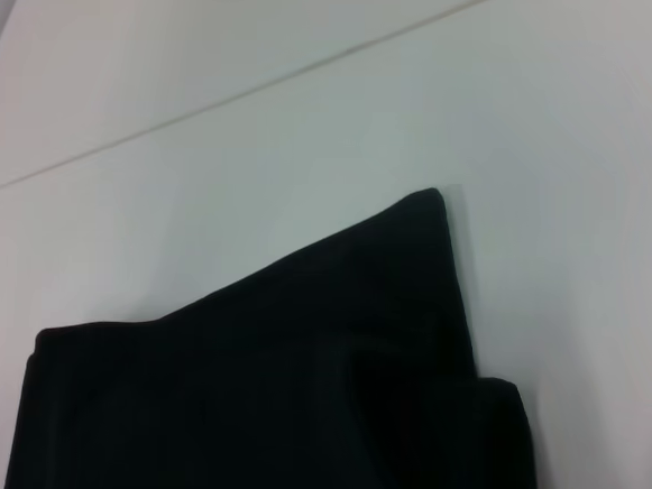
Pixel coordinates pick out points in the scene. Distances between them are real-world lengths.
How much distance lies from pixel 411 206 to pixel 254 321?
3.83 inches

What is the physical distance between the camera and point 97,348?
38.5 cm

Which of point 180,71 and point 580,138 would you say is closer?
point 580,138

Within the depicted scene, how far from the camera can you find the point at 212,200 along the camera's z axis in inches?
16.28

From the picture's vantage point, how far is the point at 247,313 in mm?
342

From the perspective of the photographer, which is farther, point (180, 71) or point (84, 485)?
point (180, 71)

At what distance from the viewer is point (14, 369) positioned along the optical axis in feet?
1.566

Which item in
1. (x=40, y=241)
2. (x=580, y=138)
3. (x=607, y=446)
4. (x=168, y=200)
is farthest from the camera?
(x=40, y=241)

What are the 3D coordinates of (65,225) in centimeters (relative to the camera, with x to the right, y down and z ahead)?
(-19.7, -1.4, 52.1)

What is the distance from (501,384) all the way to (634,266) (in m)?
0.062

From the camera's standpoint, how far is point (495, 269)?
270 mm

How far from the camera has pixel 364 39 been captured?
38.5cm

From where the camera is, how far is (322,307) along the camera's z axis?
0.311 metres

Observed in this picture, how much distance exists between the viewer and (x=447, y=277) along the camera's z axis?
0.278 meters

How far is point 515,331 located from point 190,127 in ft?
0.952

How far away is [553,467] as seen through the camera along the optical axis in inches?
8.91

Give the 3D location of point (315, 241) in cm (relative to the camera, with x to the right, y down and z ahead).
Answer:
(-0.5, -0.1, 34.2)

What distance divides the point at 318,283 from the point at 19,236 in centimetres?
34.8

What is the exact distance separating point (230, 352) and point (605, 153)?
7.57 inches

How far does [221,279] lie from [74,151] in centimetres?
26.0

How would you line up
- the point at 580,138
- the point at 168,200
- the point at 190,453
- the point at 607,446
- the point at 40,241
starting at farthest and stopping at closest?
the point at 40,241
the point at 168,200
the point at 190,453
the point at 580,138
the point at 607,446

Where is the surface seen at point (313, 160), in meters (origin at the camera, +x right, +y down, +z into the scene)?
(-0.007, -0.045, 0.369)

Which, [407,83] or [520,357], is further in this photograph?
[407,83]
